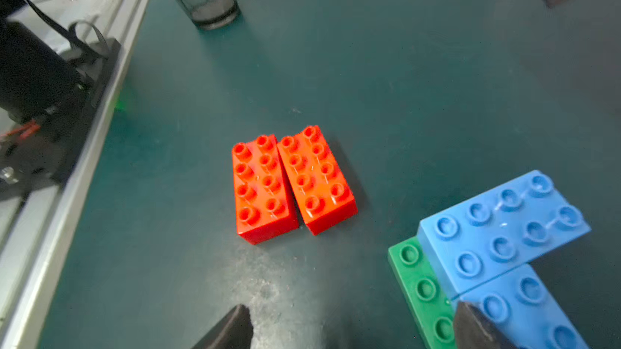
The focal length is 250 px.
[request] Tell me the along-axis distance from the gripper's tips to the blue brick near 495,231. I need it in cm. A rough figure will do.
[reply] 3
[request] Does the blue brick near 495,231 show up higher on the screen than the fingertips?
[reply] yes
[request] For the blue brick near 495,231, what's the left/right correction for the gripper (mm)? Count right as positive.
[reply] +67
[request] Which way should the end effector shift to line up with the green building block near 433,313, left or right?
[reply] right
